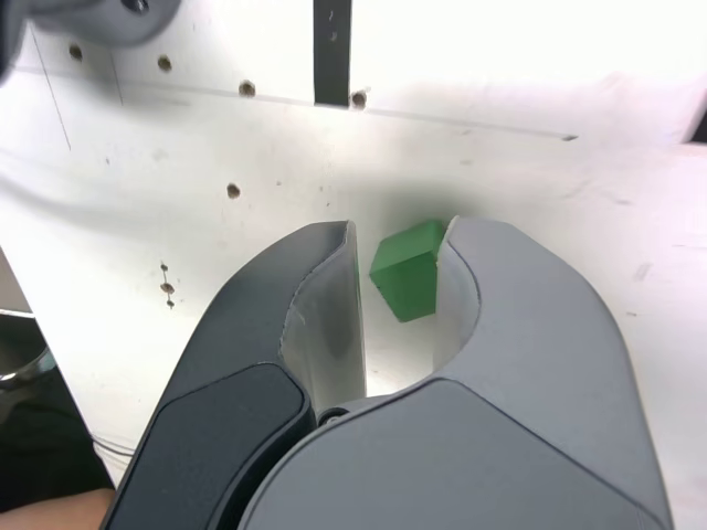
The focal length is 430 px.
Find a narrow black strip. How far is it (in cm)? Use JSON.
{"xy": [329, 80], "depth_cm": 23.2}
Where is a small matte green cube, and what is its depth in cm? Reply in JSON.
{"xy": [403, 269], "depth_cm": 24.0}
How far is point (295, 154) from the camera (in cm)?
26.0
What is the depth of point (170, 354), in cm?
39.7
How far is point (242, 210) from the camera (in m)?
0.291
